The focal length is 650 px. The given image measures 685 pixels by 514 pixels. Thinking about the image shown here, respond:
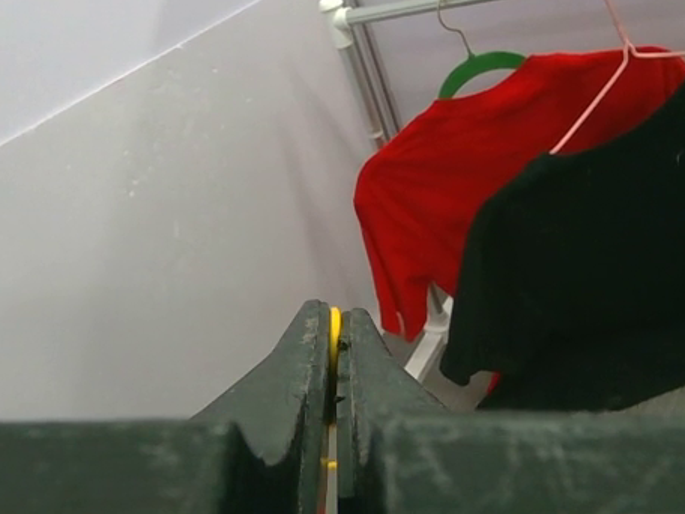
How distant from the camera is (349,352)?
0.110 meters

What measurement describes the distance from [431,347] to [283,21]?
1.775 feet

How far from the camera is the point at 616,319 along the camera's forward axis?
82.9 centimetres

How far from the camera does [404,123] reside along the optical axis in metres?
1.095

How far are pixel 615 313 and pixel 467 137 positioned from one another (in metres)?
0.290

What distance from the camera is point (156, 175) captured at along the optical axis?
31.60 inches

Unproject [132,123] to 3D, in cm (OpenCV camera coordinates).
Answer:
(-25.0, -15.9, 76.8)

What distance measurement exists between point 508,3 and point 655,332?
1.560 feet

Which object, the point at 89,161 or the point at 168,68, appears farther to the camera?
the point at 168,68

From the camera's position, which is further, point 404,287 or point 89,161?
point 404,287

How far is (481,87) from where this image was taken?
76.0 cm

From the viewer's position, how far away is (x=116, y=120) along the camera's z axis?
0.753 metres

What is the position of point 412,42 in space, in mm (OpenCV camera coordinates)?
(106, -326, 977)

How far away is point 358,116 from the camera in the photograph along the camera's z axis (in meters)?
1.058

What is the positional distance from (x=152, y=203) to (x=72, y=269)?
0.413ft

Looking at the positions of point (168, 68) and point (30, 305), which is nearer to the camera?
point (30, 305)

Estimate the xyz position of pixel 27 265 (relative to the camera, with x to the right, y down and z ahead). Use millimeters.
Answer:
(-341, 9, 700)

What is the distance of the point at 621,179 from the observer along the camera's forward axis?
68.1cm

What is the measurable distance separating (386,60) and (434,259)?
343 millimetres

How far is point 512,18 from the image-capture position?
853mm

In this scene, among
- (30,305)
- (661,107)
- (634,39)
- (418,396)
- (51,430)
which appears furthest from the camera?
(634,39)

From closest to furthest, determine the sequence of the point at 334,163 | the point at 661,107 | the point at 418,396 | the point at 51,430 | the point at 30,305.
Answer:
the point at 51,430
the point at 418,396
the point at 661,107
the point at 30,305
the point at 334,163

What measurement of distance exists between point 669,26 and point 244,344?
68.3 centimetres
